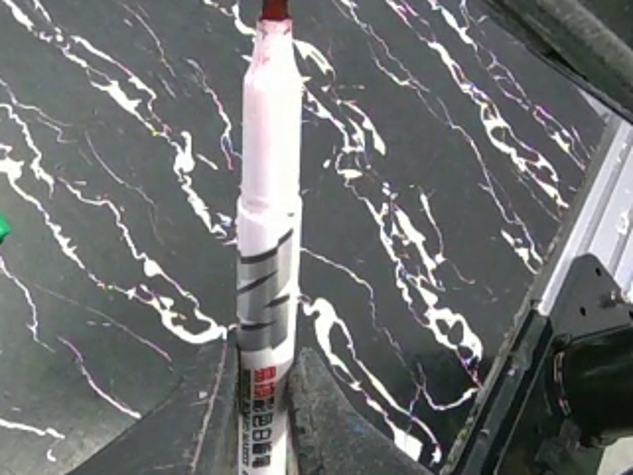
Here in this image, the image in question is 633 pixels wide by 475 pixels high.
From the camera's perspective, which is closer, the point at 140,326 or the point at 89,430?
the point at 89,430

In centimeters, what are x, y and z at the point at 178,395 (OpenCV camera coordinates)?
(-2.1, 2.4, 11.6)

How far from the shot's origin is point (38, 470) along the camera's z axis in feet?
0.869

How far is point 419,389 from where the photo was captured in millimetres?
394

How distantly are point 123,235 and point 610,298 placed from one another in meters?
0.338

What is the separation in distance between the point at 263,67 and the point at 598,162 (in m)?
0.533

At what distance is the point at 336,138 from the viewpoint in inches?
16.48

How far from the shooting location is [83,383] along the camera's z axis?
0.286 metres

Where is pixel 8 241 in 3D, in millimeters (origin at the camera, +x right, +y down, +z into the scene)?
(-116, 1, 287)

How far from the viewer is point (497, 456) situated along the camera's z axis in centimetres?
40.5

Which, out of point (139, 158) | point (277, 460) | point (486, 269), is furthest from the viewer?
point (486, 269)

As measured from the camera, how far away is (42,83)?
31.9 cm

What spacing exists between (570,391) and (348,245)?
158 millimetres

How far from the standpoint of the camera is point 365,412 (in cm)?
36.8

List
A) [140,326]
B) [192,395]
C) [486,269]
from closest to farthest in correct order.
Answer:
[192,395]
[140,326]
[486,269]

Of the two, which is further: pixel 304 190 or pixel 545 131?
pixel 545 131

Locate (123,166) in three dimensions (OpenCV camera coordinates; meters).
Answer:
(-0.083, -0.030, 0.330)

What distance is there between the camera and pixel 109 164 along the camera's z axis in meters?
0.326

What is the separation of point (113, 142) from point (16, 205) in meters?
0.055

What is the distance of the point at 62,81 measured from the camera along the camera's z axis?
12.80 inches

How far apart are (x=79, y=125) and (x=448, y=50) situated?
27.5 centimetres

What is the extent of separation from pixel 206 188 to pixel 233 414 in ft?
0.763

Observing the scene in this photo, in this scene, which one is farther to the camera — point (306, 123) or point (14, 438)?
point (306, 123)
